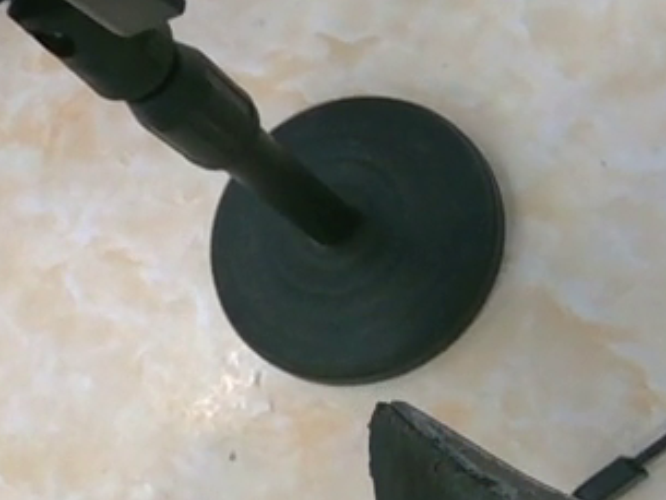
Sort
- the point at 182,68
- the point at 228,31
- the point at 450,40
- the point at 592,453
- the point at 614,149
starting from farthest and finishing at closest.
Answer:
the point at 228,31 → the point at 450,40 → the point at 614,149 → the point at 592,453 → the point at 182,68

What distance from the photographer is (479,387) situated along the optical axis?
0.336 m

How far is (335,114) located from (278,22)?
0.211 feet

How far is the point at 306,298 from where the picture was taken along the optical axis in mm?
352

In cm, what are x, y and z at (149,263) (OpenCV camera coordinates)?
(-7.9, 0.5, 39.9)

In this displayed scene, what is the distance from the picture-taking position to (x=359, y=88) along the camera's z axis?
390 millimetres

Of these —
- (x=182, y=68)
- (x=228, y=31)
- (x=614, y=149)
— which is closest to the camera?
(x=182, y=68)

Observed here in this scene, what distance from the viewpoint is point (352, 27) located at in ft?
1.314

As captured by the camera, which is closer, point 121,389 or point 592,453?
point 592,453

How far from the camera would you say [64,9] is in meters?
0.192

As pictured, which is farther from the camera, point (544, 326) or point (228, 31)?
point (228, 31)

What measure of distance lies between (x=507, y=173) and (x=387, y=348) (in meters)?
0.077

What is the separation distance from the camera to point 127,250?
0.404 metres

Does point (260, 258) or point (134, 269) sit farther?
point (134, 269)

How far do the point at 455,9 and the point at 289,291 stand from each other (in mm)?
128

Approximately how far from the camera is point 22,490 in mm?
384

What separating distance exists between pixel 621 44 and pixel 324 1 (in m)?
0.119

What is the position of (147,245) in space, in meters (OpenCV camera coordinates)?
(-0.080, -0.002, 0.401)

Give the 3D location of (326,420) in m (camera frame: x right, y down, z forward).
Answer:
(-0.003, 0.062, 0.350)

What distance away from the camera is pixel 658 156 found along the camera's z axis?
1.120ft

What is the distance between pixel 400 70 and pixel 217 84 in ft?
0.509

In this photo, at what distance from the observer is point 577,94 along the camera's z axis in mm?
358

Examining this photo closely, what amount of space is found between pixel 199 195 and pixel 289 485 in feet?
0.422
